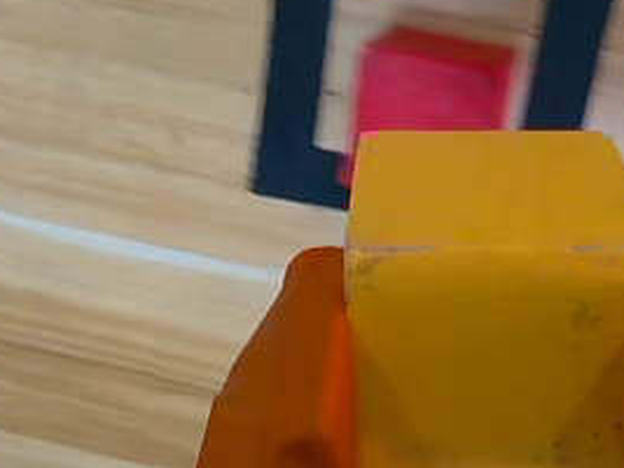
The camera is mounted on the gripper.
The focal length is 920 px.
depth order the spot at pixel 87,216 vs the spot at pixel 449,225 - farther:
spot at pixel 87,216
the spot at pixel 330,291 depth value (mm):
132
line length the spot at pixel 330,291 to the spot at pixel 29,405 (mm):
264
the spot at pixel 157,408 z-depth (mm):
350
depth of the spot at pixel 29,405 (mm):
366
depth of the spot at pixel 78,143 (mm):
320
